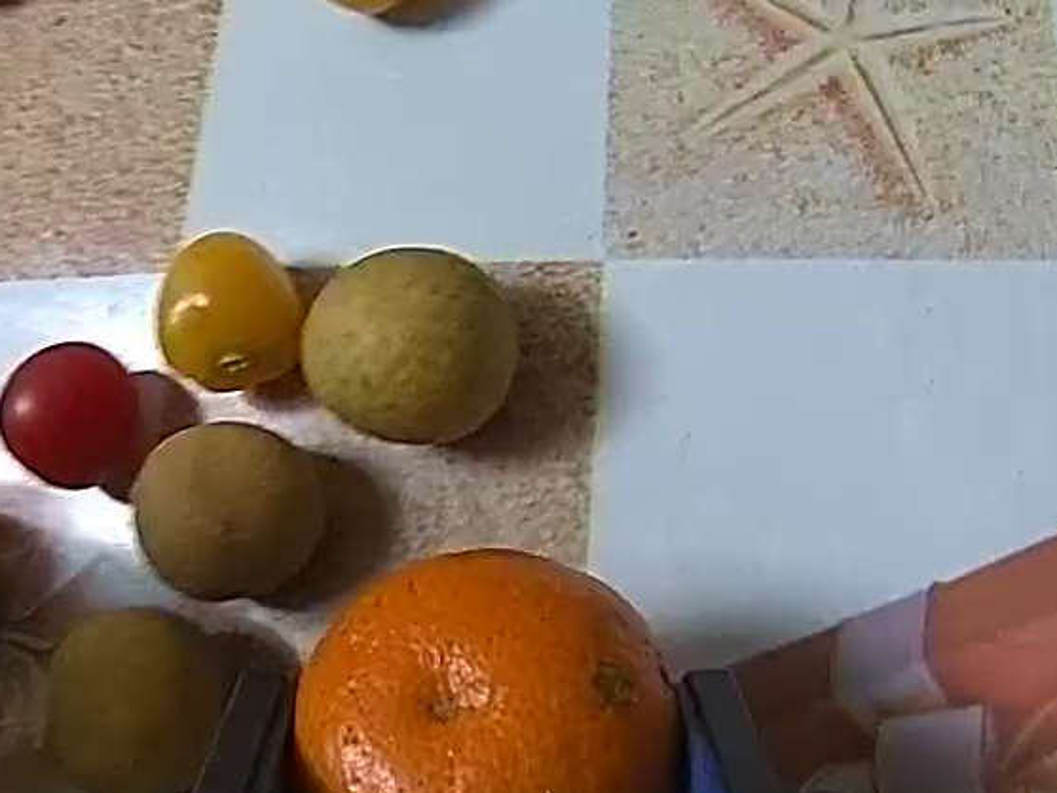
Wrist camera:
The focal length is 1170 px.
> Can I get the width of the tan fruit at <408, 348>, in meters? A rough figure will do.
0.03 m wide.
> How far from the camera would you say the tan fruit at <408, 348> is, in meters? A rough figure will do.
0.14 m from the camera.
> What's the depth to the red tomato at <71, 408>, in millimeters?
It's roughly 158 mm from the lens.
